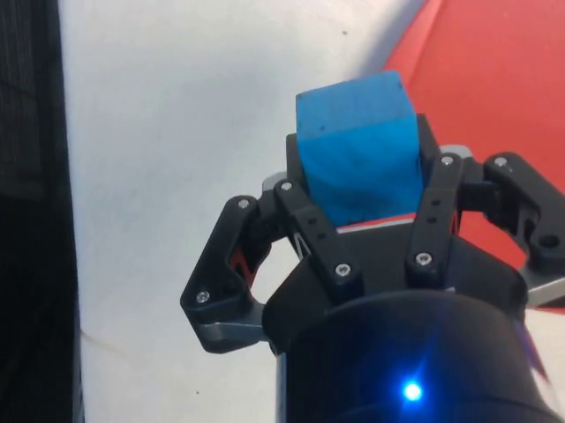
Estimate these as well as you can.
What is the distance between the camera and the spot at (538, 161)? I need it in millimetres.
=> 402 millimetres
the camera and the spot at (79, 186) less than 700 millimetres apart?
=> Yes
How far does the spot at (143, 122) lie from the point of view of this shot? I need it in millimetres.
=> 390 millimetres
